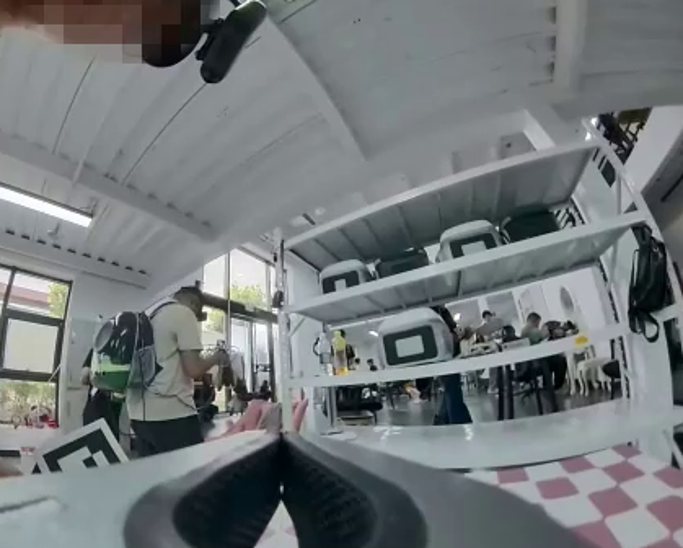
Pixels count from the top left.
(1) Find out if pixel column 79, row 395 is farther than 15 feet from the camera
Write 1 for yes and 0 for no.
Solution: 0
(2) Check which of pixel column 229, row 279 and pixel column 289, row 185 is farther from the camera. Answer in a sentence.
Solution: Between pixel column 289, row 185 and pixel column 229, row 279, the one that lies farther from the camera is pixel column 229, row 279.
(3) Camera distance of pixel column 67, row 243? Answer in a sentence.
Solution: From the lens, pixel column 67, row 243 is about 7.5 feet away.
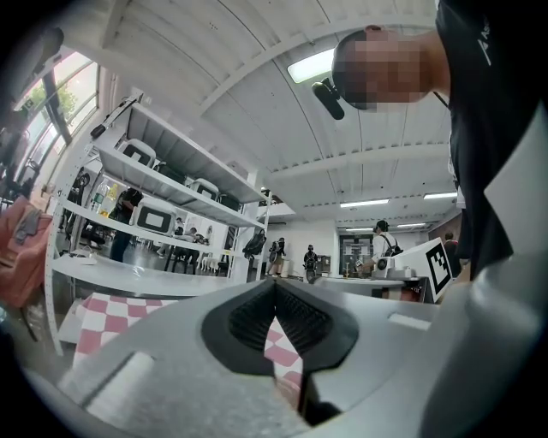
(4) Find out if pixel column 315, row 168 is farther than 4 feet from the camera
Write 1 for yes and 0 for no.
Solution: 1
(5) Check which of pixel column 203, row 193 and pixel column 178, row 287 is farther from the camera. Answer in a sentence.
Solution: Between pixel column 178, row 287 and pixel column 203, row 193, the one that lies farther from the camera is pixel column 203, row 193.
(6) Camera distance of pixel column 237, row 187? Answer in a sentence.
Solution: From the lens, pixel column 237, row 187 is about 5.8 feet away.
